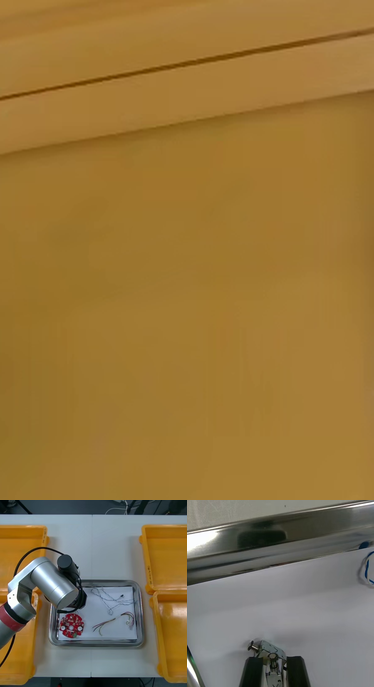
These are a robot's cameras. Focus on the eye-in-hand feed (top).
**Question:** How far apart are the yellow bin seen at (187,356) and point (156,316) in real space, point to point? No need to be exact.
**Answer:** Roughly 23 millimeters.

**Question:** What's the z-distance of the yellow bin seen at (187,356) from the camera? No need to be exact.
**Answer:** Roughly 288 millimeters.

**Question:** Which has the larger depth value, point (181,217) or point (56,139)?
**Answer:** Point (181,217).

